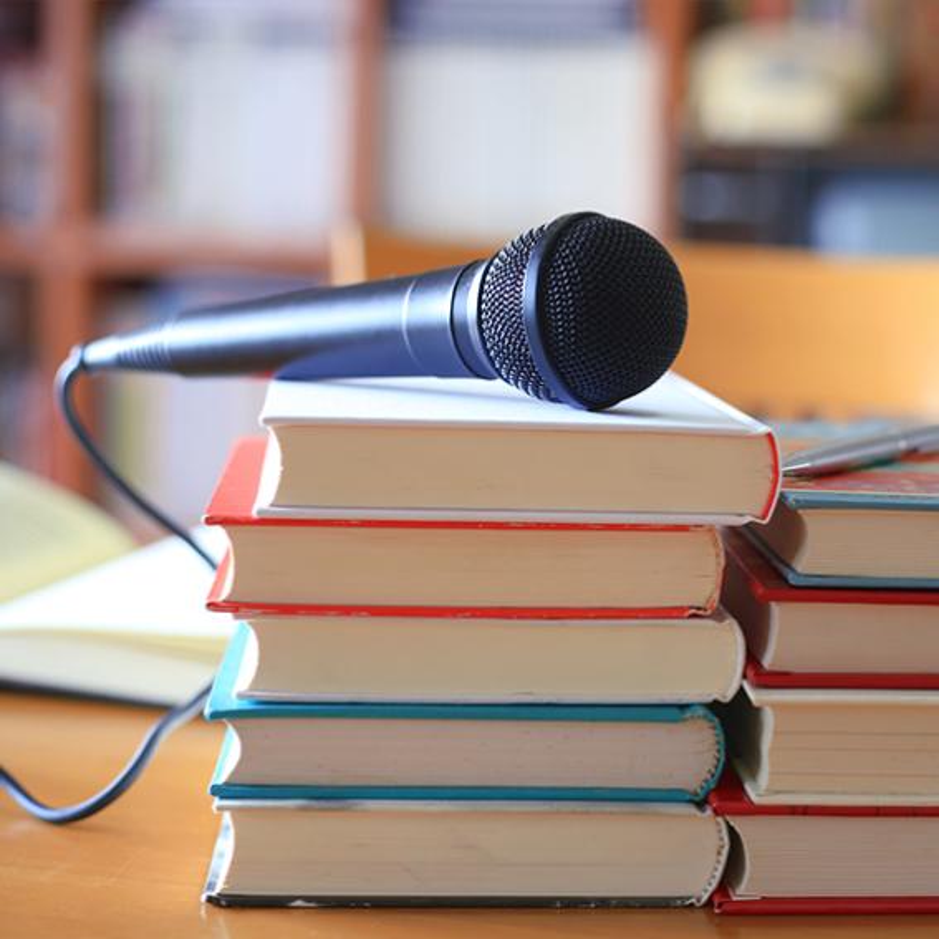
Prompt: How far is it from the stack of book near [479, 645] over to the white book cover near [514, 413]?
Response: Approximately 61 mm.

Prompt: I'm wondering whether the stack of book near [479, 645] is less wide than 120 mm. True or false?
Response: False.

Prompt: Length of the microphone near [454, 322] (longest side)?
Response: Approximately 163 mm.

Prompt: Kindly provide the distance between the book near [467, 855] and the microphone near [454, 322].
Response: Approximately 145 mm.

